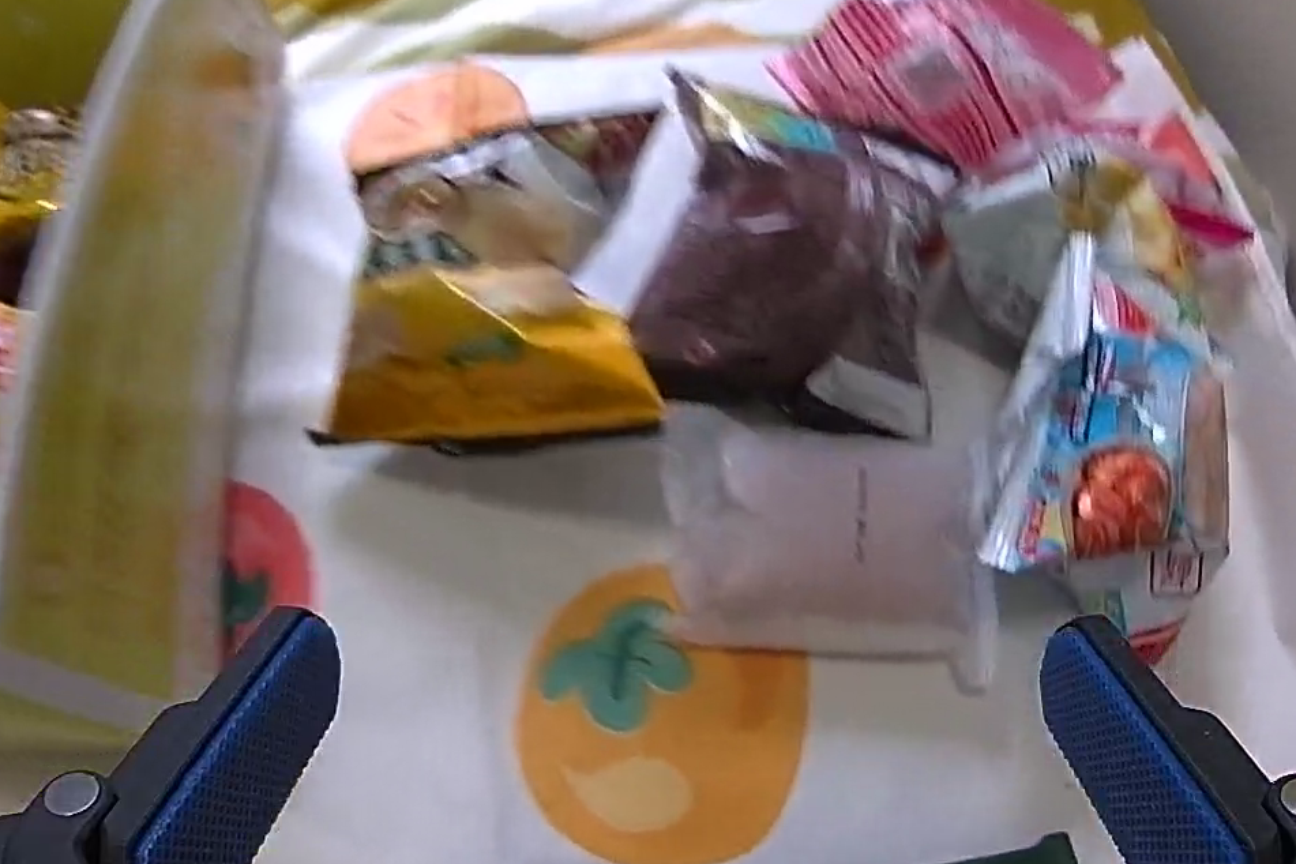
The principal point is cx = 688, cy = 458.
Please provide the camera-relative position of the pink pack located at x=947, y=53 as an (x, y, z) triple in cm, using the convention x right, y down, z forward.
(9.7, -12.5, 29.7)

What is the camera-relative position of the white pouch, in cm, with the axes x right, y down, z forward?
(3.1, 4.6, 23.8)

